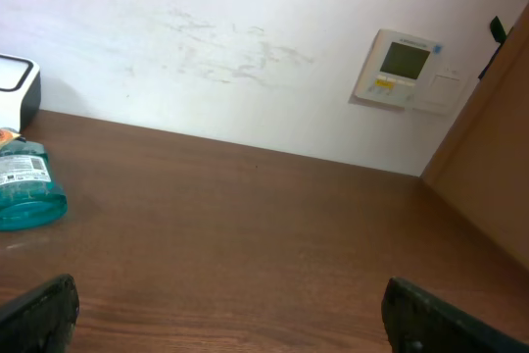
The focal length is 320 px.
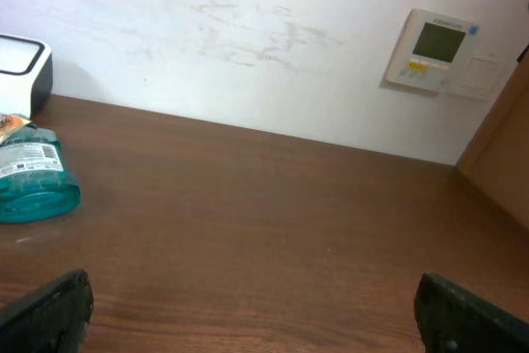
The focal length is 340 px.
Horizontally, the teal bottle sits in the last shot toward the left.
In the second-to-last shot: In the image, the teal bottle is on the left.
